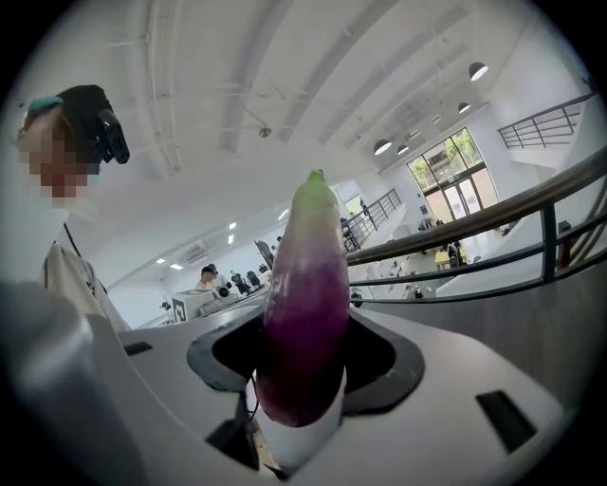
Prompt: distance camera point 330,278
[A] 0.17 m
[B] 0.06 m
[C] 0.08 m
[D] 0.12 m
Response: [C] 0.08 m

Prompt: Of point 283,177 and point 206,228, which lies nearer to the camera?
[A] point 206,228
[B] point 283,177
Response: [A] point 206,228

Prompt: Is point 258,125 in front of point 318,282, as seen from the camera?
[A] No
[B] Yes
Response: [A] No

Prompt: So how far away from us is point 282,247 in this picture?
[A] 0.01 m
[B] 0.09 m
[C] 0.02 m
[D] 0.04 m
Response: [B] 0.09 m

Prompt: how far apart point 282,247 and point 283,177
[A] 0.55 m
[B] 3.37 m
[C] 1.01 m
[D] 1.84 m
Response: [B] 3.37 m

